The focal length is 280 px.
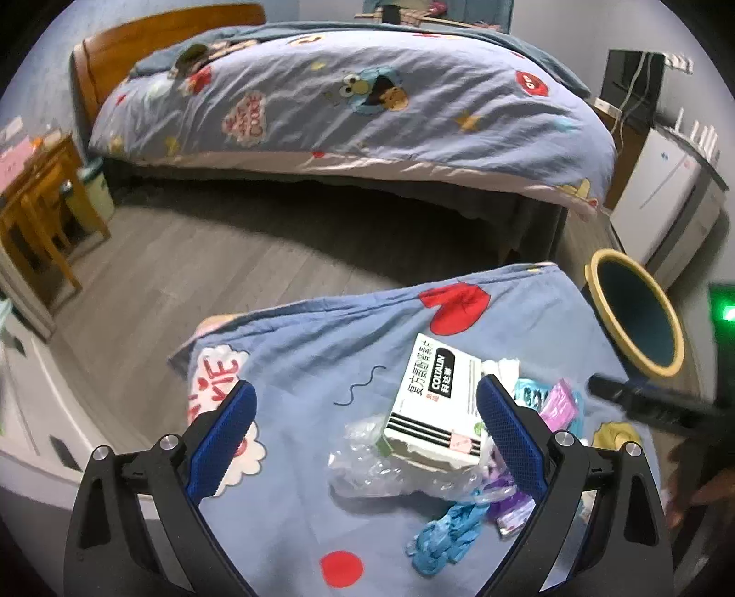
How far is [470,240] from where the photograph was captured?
75.8cm

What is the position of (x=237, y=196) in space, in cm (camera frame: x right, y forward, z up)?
(-45.4, 86.3, 37.4)

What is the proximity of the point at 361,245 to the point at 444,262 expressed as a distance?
220 millimetres

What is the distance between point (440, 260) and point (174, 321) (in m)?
0.680

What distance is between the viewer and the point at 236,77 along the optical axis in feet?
1.668

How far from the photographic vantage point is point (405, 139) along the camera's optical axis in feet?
1.583

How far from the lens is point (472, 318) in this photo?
0.310m

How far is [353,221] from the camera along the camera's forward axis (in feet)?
2.570

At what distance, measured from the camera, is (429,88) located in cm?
42.2

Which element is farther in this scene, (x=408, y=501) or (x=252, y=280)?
(x=252, y=280)

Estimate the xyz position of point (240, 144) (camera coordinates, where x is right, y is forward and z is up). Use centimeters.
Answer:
(-33.2, 60.3, 41.6)

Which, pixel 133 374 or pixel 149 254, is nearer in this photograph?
pixel 133 374

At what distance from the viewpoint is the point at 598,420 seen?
0.749 ft

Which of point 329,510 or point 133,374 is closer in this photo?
point 329,510

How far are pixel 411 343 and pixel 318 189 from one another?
757mm

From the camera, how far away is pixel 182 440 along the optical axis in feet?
0.208

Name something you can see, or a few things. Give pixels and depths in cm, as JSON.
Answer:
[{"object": "medicine box", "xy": [437, 404], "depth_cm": 20.3}]

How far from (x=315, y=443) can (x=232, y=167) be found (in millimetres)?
775
